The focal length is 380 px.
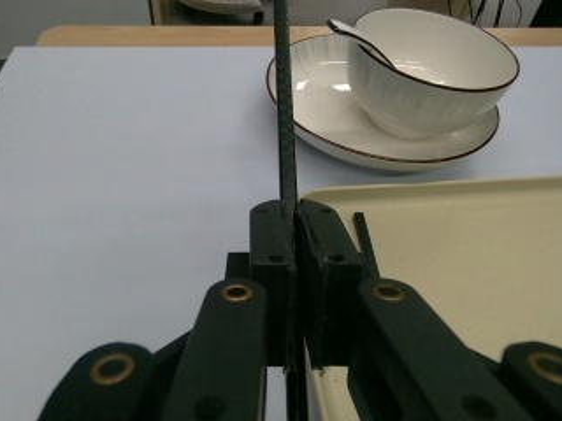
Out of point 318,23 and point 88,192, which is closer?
point 88,192

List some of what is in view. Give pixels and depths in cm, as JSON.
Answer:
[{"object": "bowl", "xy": [431, 72], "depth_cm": 31.6}]

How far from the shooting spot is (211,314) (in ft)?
0.207

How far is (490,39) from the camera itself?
29.6 centimetres

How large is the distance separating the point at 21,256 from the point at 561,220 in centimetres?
34.6

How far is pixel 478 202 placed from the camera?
0.276m

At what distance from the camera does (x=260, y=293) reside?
0.225ft

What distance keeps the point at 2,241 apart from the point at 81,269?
5.4 centimetres

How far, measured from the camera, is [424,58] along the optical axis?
317mm

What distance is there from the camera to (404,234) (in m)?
0.249

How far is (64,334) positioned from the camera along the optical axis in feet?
0.599

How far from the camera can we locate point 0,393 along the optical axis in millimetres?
162

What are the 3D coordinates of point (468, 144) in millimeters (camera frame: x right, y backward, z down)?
(133, -282, -47)

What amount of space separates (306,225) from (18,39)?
152.5 centimetres

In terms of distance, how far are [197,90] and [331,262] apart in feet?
0.978

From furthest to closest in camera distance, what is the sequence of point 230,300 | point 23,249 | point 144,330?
point 23,249
point 144,330
point 230,300

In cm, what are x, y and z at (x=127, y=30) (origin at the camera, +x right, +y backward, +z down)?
(-18.3, -43.8, -21.4)
